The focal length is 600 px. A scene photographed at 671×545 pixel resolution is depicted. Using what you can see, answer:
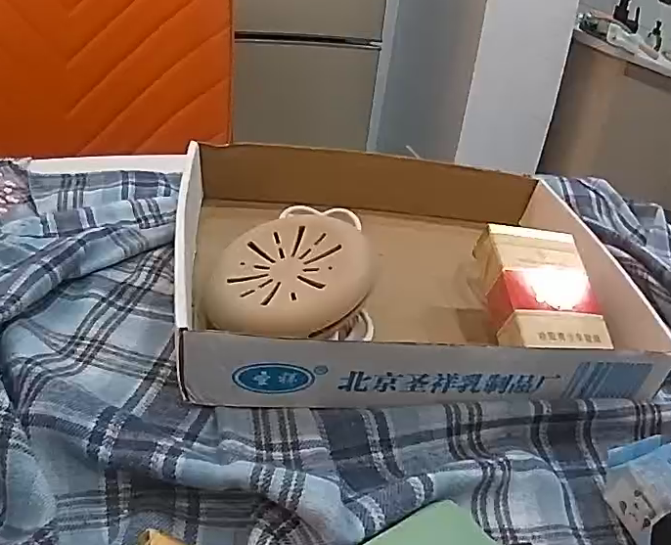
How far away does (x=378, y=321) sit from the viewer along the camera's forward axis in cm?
30.2

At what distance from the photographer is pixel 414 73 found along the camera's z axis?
1505mm

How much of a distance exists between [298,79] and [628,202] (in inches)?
28.16

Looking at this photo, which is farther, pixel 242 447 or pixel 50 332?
pixel 50 332

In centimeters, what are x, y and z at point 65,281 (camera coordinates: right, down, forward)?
(-14.0, 0.2, 29.2)

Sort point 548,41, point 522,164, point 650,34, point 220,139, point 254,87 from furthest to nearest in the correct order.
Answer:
1. point 650,34
2. point 522,164
3. point 548,41
4. point 254,87
5. point 220,139

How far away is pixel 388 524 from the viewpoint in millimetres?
186

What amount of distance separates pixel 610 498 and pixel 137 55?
1.889 feet

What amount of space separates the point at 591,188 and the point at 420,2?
1109mm

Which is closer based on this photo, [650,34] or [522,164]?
[522,164]

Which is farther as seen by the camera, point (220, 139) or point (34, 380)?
point (220, 139)

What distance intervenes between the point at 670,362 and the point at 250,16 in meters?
0.921

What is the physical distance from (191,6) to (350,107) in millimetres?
597

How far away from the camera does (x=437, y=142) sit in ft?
4.677

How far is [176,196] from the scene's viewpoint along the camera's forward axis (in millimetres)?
384

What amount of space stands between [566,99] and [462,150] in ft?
1.163

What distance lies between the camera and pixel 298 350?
223 millimetres

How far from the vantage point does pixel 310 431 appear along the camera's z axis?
0.228 metres

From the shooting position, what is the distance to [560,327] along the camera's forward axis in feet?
0.902

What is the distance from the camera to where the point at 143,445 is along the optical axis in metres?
0.188

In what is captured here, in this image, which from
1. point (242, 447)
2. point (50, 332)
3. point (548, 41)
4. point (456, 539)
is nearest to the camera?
point (456, 539)

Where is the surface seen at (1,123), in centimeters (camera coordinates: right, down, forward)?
(-36.4, -18.2, 58.9)

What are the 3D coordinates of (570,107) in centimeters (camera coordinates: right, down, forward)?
(60.4, -43.1, 141.2)
